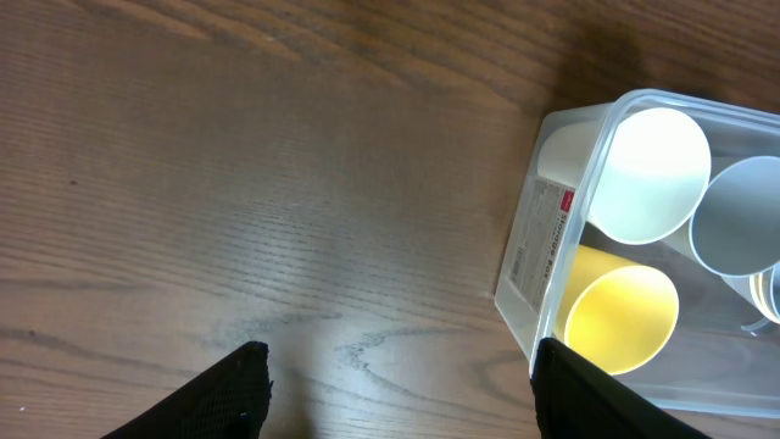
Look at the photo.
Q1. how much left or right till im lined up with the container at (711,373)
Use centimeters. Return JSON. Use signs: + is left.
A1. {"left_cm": -31.2}

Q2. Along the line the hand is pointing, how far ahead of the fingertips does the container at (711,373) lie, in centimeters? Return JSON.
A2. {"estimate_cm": 20.8}

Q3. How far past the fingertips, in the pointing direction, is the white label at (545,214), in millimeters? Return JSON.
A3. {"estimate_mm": 162}

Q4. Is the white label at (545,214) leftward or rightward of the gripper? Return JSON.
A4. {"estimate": "right"}

